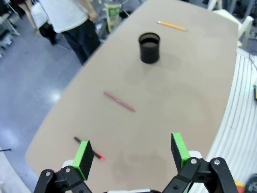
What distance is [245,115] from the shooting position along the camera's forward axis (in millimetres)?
549

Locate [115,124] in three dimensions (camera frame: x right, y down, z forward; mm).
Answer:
(-48, 82, 495)

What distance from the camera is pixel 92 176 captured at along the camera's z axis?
0.431 m

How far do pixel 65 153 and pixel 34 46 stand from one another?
2.794 metres

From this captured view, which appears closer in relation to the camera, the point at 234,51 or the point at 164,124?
the point at 164,124

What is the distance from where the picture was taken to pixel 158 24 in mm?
665

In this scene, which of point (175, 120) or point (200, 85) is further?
point (200, 85)

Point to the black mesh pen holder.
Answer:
(149, 48)

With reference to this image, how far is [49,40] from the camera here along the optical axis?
2272 millimetres

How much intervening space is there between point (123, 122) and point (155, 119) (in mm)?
109

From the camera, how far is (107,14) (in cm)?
172.2

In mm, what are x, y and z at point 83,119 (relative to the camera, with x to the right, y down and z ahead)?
(-169, 71, 519)

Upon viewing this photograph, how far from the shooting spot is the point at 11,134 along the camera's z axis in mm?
1606

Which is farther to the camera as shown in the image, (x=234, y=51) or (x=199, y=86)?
(x=234, y=51)

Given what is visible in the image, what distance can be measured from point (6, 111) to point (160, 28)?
252.3cm

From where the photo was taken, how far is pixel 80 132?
0.500 metres

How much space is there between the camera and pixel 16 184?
1.295 m

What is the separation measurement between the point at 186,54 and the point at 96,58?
1.296ft

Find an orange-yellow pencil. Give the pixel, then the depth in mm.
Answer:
(172, 26), 644 mm
